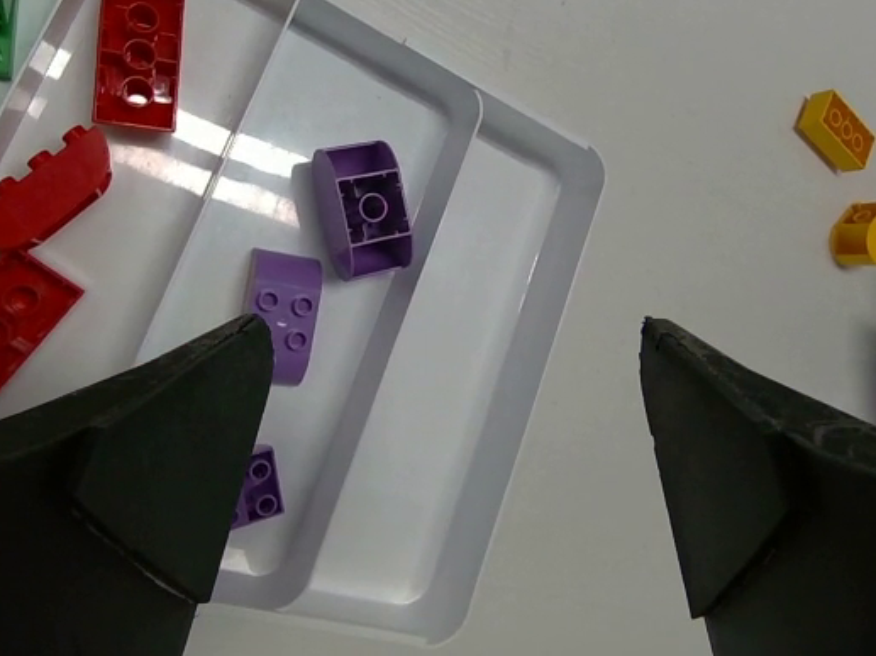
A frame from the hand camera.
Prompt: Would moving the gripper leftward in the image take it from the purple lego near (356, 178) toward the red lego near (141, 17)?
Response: yes

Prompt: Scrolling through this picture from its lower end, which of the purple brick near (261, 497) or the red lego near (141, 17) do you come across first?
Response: the purple brick

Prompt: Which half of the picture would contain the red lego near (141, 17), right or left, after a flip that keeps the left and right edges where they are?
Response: left

